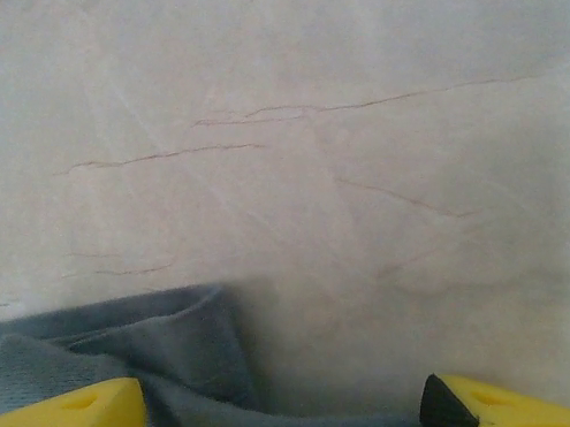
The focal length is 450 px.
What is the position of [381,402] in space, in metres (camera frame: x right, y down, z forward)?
(0.021, 0.041, 0.098)

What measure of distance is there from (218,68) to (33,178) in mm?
74

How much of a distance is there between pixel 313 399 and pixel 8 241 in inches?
4.48

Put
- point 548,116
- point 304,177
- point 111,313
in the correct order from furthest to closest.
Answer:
point 111,313 → point 304,177 → point 548,116

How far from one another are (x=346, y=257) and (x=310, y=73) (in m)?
0.04

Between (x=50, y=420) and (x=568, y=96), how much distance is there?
104 millimetres

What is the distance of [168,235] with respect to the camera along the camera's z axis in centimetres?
12.0

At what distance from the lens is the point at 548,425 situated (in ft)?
0.23

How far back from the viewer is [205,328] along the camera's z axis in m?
0.11

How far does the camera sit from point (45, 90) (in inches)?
5.36

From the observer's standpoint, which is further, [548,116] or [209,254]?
[209,254]

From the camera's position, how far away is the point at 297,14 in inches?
3.98

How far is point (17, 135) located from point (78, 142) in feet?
0.09

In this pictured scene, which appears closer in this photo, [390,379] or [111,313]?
[390,379]

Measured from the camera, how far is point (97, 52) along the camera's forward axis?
12.7 cm

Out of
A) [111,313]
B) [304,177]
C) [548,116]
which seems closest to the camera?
[548,116]

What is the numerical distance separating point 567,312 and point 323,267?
4.8 cm

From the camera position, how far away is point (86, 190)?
0.13m

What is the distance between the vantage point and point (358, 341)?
0.10 m

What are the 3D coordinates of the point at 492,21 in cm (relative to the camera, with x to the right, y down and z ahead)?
(3.8, -3.6, 8.5)

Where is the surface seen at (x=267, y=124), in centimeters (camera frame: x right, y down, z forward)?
(-0.4, -2.0, 10.6)

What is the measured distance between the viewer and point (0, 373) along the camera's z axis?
109 mm

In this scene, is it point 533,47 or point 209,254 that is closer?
point 533,47
